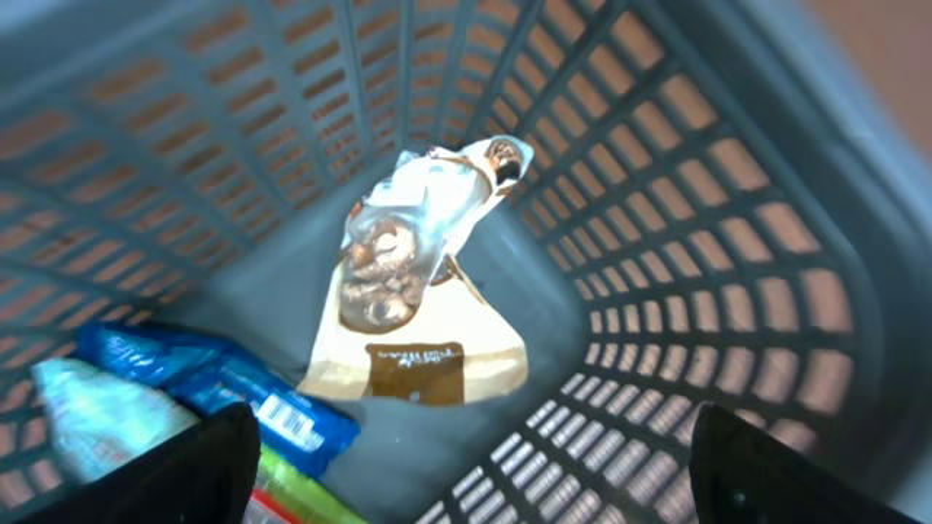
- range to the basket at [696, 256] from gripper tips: 20.6 centimeters
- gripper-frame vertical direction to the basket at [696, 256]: Down
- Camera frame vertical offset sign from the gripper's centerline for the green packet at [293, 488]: Down
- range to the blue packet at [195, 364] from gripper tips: 28.1 centimeters
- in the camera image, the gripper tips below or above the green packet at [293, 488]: Above
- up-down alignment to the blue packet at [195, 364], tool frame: Down 12.4 centimeters
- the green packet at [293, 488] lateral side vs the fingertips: Left
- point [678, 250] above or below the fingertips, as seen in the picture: Above
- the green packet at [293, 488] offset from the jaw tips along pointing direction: 14.6 centimeters
